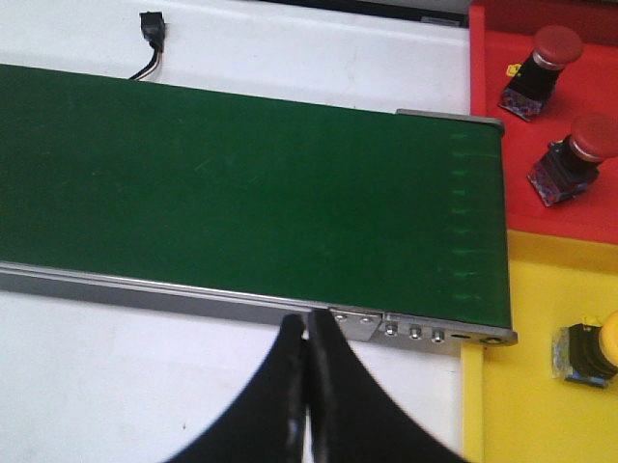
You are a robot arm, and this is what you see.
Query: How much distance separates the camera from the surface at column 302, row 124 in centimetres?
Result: 34.2
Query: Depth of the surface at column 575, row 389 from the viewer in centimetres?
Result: 33.3
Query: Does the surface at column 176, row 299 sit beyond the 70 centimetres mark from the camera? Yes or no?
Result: No.
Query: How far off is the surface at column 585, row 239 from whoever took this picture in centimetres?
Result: 35.2
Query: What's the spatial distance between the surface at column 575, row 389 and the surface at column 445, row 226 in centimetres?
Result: 15.0
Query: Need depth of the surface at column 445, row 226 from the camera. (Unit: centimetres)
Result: 31.1
